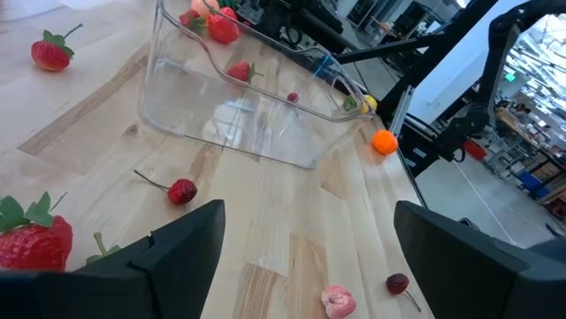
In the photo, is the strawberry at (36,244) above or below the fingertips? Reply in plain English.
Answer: The strawberry at (36,244) appears below the fingertips in the photo.
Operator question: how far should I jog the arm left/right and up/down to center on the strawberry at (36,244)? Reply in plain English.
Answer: Correction is 12.8 centimeters to the left and 2.7 centimeters down.
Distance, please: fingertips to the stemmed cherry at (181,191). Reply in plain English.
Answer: 11.6 centimeters from the fingertips.
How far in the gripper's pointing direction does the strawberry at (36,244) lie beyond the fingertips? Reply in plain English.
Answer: Roughly 1.6 centimeters ahead of the tips.
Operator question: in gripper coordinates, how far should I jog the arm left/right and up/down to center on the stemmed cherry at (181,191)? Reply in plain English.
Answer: The alignment correction needed for the stemmed cherry at (181,191) in gripper coordinates is 8.1 centimeters to the left and 3.0 centimeters down.
